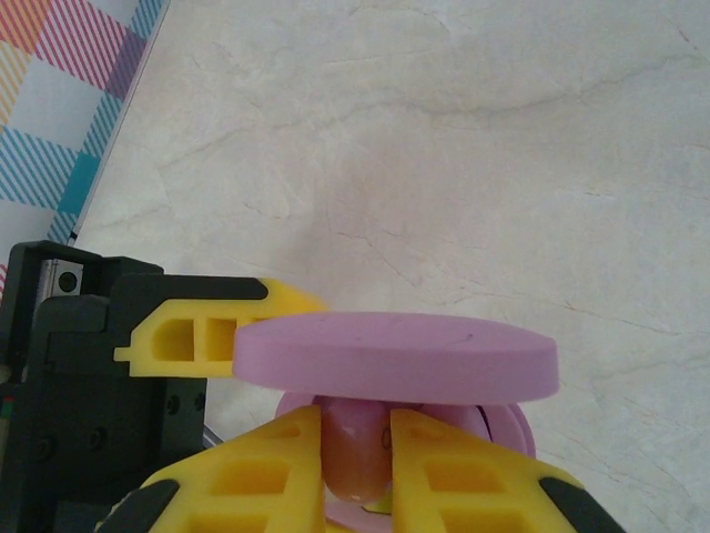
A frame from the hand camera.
What's the z-distance of the lilac earbud at pixel (x=355, y=461) from the camera?
A: 12 cm B: 8 cm
B
Say the depth of the spot at (x=443, y=310).
A: 128 cm B: 34 cm C: 66 cm
B
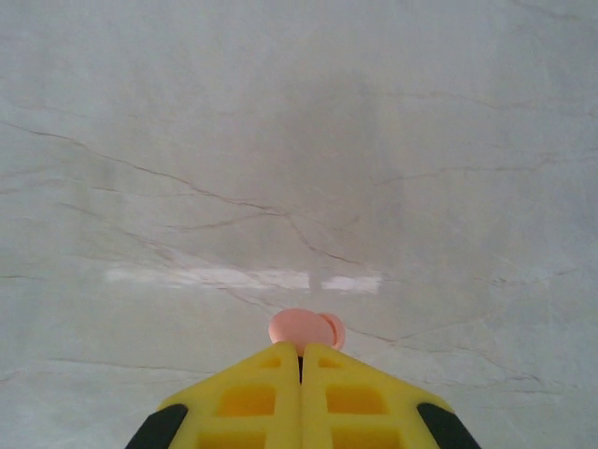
What's the z-distance of the marbled table at pixel (x=281, y=140) from the camera?
A: 47 cm B: 24 cm C: 93 cm D: 12 cm
D
Say the depth of the spot at (x=249, y=340).
A: 29 cm B: 7 cm C: 14 cm
C
